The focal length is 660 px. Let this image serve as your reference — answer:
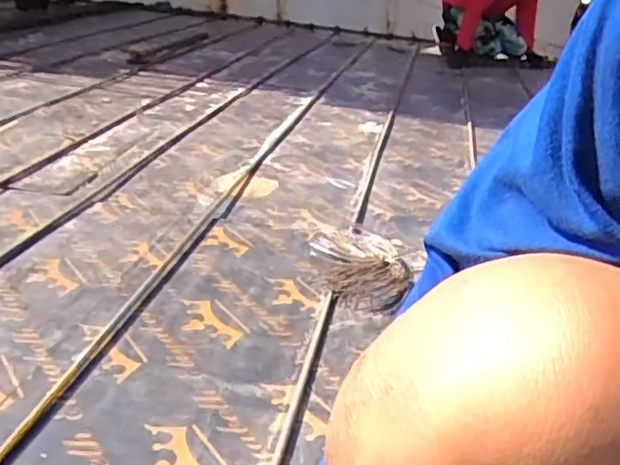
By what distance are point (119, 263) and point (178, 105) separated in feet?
4.110

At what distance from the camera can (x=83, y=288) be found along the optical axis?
3.842ft

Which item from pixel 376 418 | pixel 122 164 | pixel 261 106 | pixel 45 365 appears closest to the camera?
pixel 376 418

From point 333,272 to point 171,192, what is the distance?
58.5 centimetres

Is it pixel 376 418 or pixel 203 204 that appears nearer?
pixel 376 418

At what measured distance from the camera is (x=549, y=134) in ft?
0.828

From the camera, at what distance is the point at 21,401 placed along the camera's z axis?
2.875ft

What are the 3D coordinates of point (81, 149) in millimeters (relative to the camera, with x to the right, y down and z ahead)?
(-653, -238, 1876)

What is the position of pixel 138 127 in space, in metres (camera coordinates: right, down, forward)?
(-0.551, -0.337, 2.115)

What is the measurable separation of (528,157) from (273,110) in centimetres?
231.5

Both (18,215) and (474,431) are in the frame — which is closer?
(474,431)

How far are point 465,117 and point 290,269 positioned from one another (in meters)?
1.458

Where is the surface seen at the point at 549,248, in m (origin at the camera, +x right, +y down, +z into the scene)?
(0.094, 0.006, 0.257)

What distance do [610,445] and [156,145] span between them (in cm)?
189.2

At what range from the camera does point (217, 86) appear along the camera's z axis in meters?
2.756

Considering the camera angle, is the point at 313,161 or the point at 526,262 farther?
the point at 313,161

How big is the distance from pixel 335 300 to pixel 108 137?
3.697ft

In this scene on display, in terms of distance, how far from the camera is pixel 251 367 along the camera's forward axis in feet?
3.319

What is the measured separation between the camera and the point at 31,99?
2.418 m

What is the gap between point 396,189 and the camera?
1.748 metres

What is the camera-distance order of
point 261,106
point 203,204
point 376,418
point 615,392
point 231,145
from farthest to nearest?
1. point 261,106
2. point 231,145
3. point 203,204
4. point 376,418
5. point 615,392

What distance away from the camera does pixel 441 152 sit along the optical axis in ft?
7.030

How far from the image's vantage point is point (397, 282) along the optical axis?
1.226m
